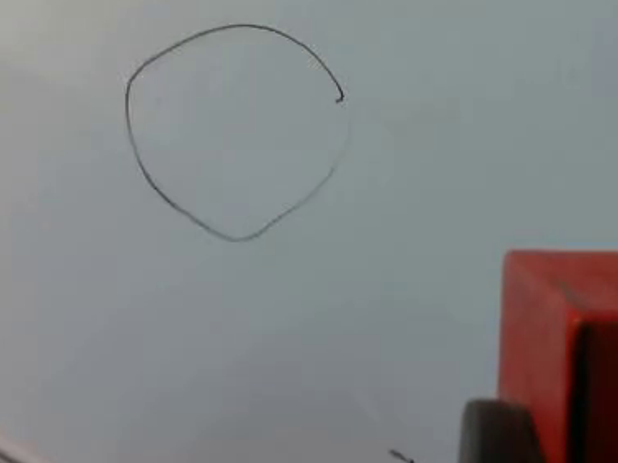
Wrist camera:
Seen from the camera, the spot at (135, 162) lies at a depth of 46.2cm.
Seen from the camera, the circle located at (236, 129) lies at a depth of 47.4cm.
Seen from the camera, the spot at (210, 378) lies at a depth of 41.6cm.
